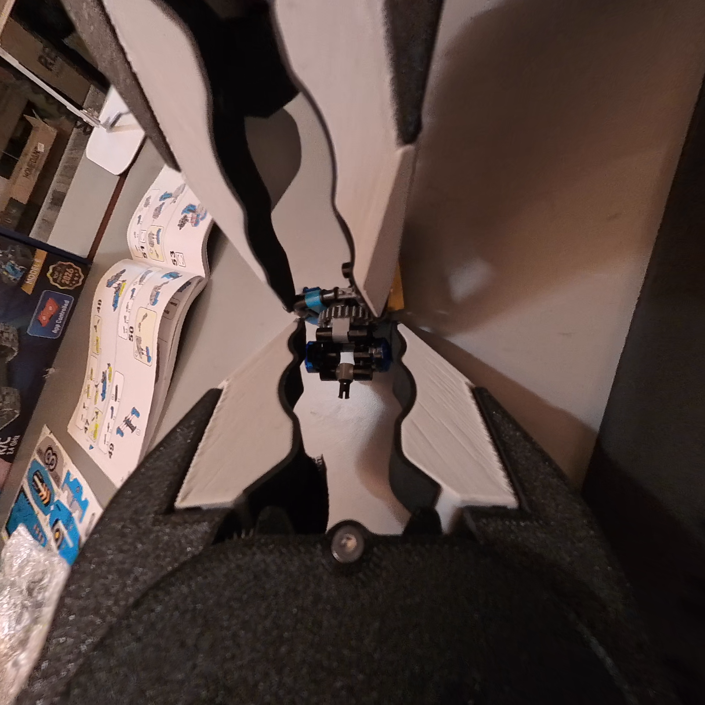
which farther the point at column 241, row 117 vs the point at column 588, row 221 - The point at column 588, row 221
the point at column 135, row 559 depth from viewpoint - 5 centimetres
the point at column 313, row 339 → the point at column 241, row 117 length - 11 centimetres
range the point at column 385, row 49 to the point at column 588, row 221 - 11 centimetres
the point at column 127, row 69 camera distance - 8 centimetres
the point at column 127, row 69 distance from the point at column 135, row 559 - 12 centimetres
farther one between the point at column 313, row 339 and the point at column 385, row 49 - The point at column 313, row 339
